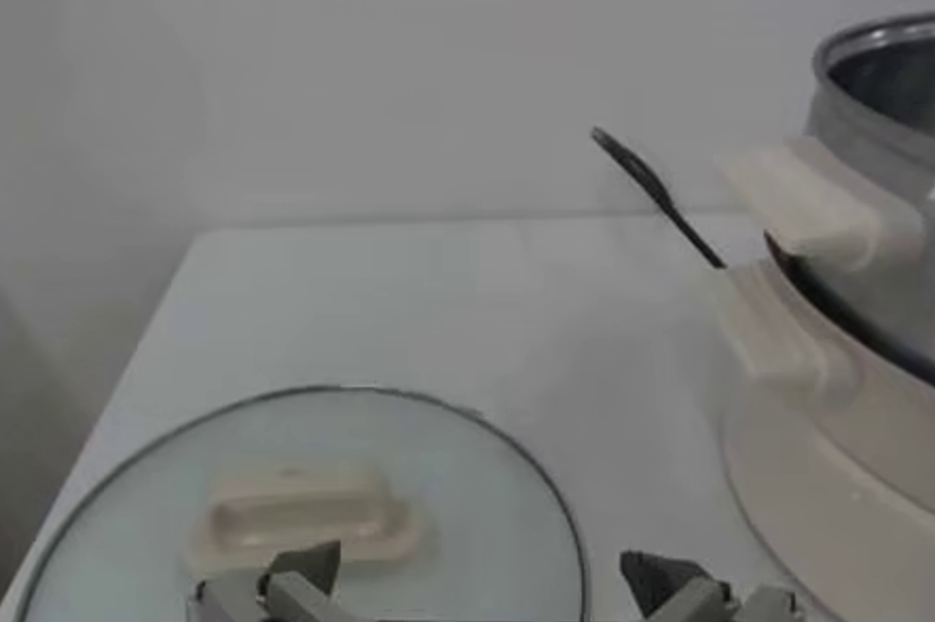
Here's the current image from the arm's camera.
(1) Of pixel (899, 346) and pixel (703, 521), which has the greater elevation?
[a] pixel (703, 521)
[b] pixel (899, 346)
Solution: b
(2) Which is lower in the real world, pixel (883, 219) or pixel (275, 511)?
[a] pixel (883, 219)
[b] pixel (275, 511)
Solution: b
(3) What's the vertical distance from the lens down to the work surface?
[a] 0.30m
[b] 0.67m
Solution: a
